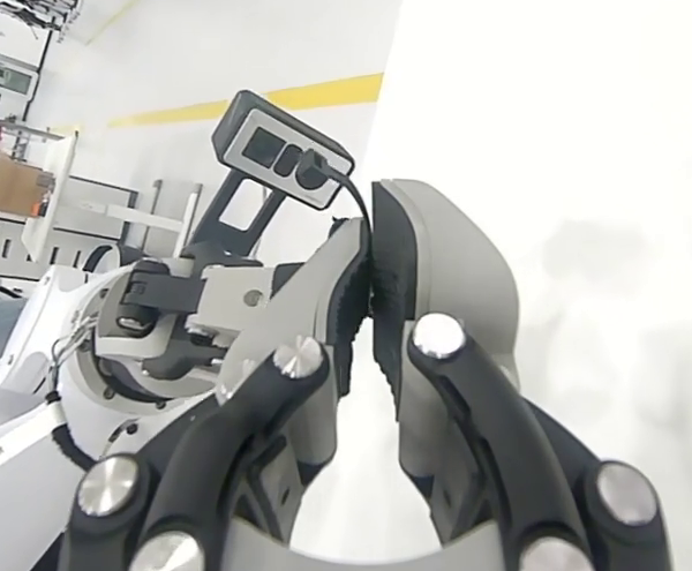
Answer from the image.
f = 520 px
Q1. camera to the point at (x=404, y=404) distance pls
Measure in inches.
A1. I'd say 3.6 in.

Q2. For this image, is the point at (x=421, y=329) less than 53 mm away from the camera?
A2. nope

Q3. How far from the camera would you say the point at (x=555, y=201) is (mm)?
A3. The depth is 320 mm.

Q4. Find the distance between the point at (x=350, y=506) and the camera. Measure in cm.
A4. 42.8 cm from the camera.

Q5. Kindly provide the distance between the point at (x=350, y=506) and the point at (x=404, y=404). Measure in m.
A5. They're about 0.367 m apart.

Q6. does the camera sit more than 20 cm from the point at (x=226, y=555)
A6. nope

